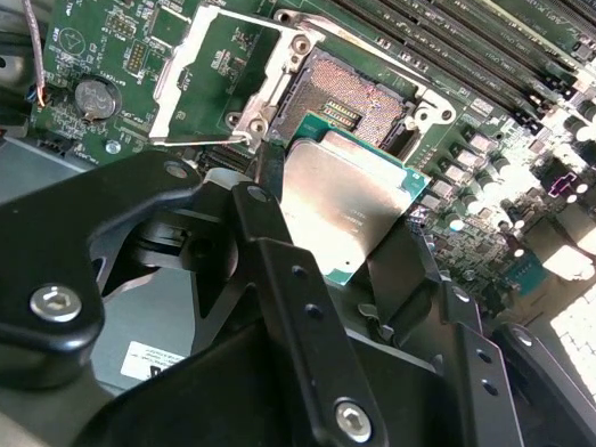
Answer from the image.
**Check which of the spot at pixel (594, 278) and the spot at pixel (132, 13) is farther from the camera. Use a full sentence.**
Between the spot at pixel (594, 278) and the spot at pixel (132, 13), the more distant from the lens is the spot at pixel (594, 278).

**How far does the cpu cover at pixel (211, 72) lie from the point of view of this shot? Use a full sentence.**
The distance from the camera to the cpu cover at pixel (211, 72) is 22.3 cm.

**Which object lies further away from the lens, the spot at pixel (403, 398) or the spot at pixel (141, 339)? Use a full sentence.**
Of the spot at pixel (403, 398) and the spot at pixel (141, 339), the more remote from the camera is the spot at pixel (141, 339).

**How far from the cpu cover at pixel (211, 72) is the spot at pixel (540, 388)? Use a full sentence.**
The vector from the spot at pixel (540, 388) to the cpu cover at pixel (211, 72) has a length of 19.2 cm.

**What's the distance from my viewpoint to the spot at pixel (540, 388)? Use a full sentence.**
The camera sees the spot at pixel (540, 388) at a depth of 10.1 cm.

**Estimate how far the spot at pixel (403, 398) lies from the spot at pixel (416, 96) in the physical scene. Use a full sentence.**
Going straight from the spot at pixel (416, 96) to the spot at pixel (403, 398) covers 17.8 cm.

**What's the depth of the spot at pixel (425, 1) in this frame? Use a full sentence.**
The z-distance from the camera to the spot at pixel (425, 1) is 19.9 cm.

